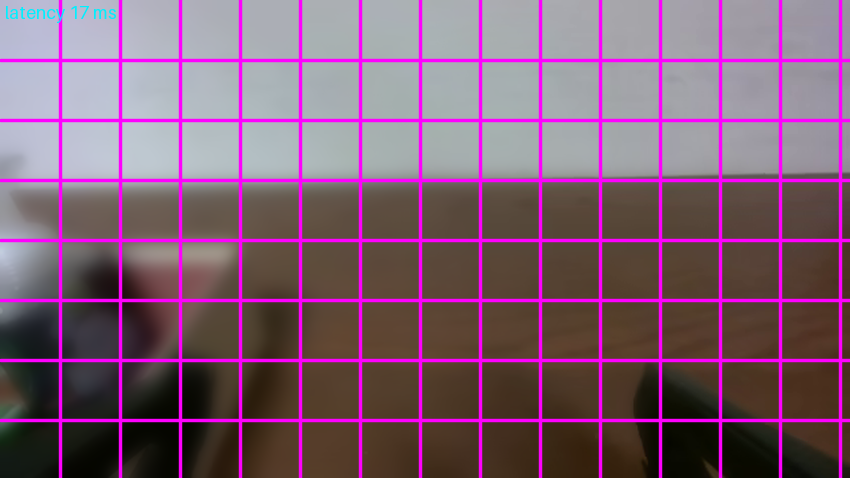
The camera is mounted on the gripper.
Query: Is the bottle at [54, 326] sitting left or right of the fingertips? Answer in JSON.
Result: {"value": "left"}
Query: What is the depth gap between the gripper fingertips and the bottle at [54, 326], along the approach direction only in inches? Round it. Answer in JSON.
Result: {"value_in": 6}
